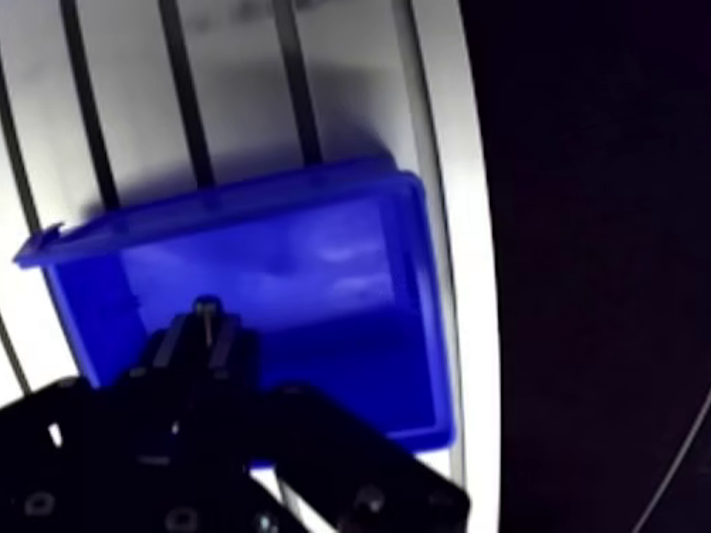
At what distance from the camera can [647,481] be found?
1.487 meters

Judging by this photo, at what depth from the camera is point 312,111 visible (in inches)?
9.17

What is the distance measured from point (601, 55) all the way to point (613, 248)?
1.500 ft

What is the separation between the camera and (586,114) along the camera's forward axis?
3.635ft

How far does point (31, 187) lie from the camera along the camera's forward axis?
0.246 meters

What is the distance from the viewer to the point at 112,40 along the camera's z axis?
215 millimetres

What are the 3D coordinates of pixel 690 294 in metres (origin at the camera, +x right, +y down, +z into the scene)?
(0.904, 0.067, 1.260)

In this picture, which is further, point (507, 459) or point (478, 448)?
point (507, 459)

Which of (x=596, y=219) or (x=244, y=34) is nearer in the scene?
(x=244, y=34)

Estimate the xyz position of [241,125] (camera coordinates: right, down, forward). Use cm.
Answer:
(-4.9, -6.2, 22.9)

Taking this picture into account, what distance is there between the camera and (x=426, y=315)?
0.586 feet

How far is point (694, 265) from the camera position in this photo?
123.3cm

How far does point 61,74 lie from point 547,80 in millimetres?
1078

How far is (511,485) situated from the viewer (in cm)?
147.0

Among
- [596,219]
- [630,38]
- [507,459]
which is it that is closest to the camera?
[630,38]

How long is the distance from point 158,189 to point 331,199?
0.114m

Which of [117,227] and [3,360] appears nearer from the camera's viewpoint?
[117,227]

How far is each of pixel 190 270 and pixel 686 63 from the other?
128.3 cm

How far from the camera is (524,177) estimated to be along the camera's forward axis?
1.163 metres

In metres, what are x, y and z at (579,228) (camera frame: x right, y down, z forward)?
(0.529, -0.090, 1.203)

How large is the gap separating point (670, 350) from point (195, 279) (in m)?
1.453

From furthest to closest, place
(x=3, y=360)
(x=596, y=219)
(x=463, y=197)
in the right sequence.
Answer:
1. (x=596, y=219)
2. (x=3, y=360)
3. (x=463, y=197)

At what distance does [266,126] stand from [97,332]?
0.123 meters
